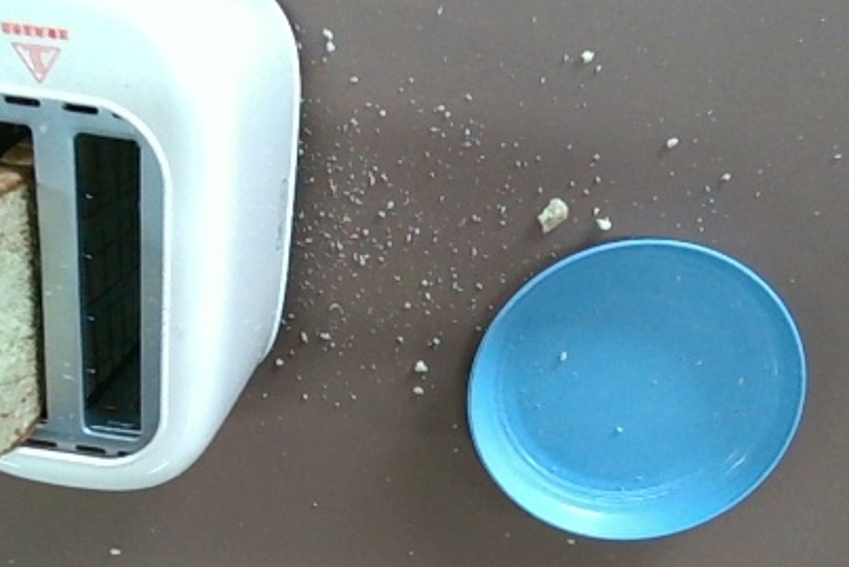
Width of the blue plate at 639,390 greater than 41 centimeters?
No
From where the camera stands, is the toaster at 218,100 or the blue plate at 639,390 closer? Tell me briefly.
The toaster sits closer.
